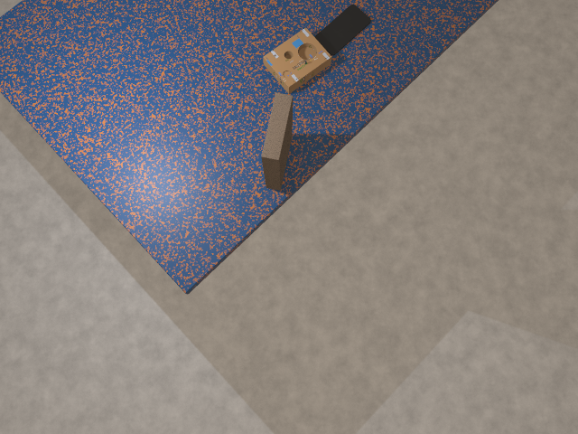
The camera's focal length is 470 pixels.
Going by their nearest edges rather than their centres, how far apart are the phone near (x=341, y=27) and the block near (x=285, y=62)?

Around 9 mm

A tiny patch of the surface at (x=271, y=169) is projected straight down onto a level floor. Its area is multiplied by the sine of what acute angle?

Around 0 deg

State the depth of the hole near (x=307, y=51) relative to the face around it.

Around 19 mm

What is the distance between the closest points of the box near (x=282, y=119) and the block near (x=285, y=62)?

Around 117 mm

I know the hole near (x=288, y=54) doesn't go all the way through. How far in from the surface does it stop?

Around 19 mm

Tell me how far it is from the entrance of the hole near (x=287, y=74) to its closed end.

Around 3 mm

